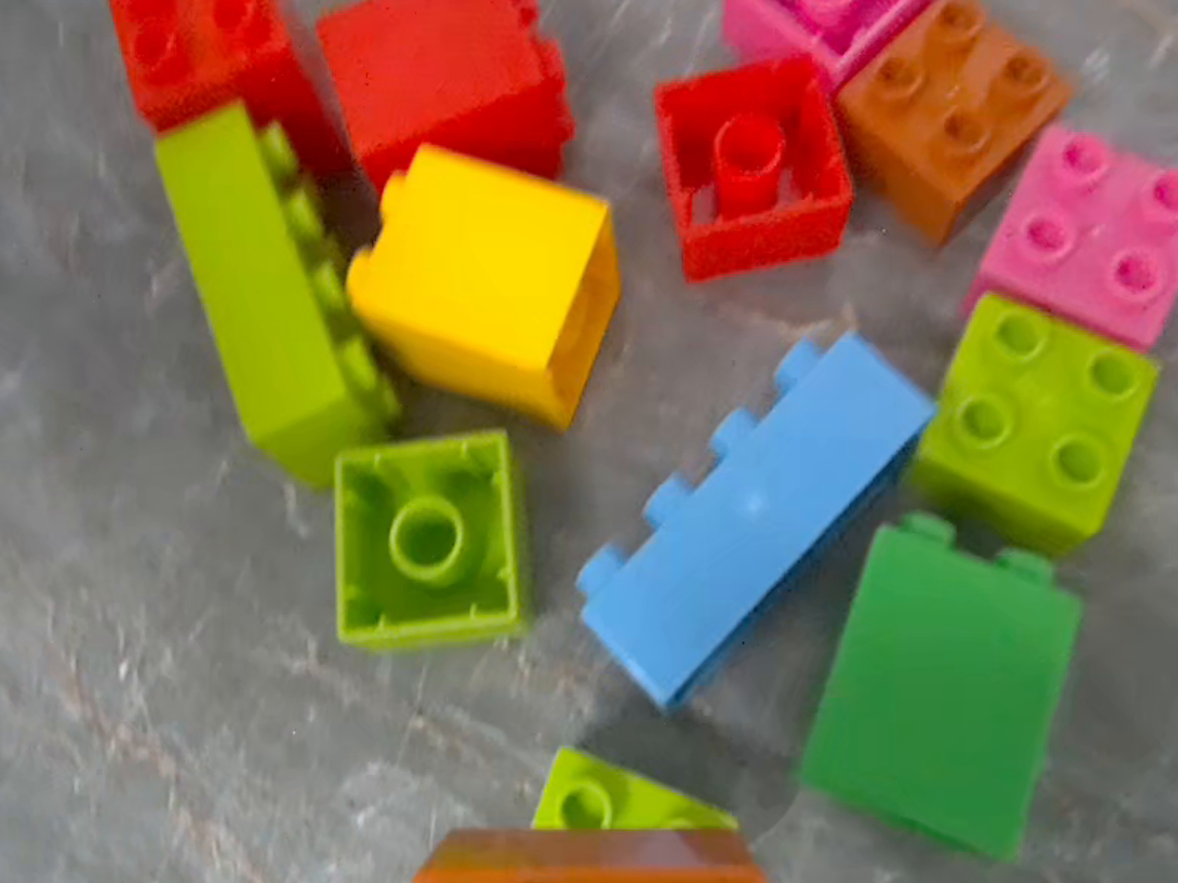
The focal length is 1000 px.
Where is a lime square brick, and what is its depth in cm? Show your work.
Position in the image: (1042, 394)
Edges: (993, 527), (1073, 327)
Span in pixels = sqrt((1073 - 993)^2 + (527 - 327)^2) = 215 px
Physical span: about 3.6 cm
Depth = focal length * physical span / span in pixels = 1000 * 3.6 / 215 = 16.7 cm
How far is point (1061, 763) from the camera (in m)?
0.175
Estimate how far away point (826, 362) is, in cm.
16.7
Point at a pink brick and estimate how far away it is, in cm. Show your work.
Position in the image: (1101, 228)
Edges: (1066, 318), (1128, 153)
Span in pixels = sqrt((1128 - 1066)^2 + (318 - 153)^2) = 176 px
Physical span: about 3.3 cm
Depth = focal length * physical span / span in pixels = 1000 * 3.3 / 176 = 18.8 cm
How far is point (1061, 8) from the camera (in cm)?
21.5
